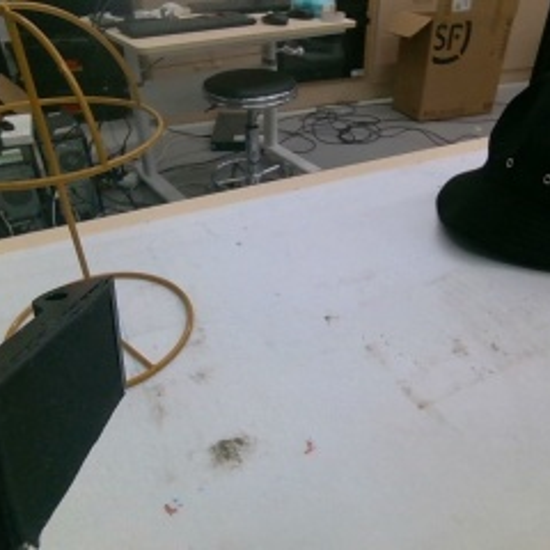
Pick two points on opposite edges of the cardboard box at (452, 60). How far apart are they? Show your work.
Real size ≈ 56.3 cm
Edges: (397, 60), (503, 60)
Size in the image = 503 − 397 = 106 px
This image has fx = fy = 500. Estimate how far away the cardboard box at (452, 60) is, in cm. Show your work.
Distance from the camera = focal length × real size / size in the image = 500 × 56.3 / 106 = 265.6 cm
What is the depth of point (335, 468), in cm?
33.2
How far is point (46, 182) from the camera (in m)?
0.28
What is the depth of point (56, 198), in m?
1.61
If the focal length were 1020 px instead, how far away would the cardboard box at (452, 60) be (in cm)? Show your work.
Distance from the camera = focal length × real size / size in the image = 1020 × 56.3 / 106 = 541.8 cm
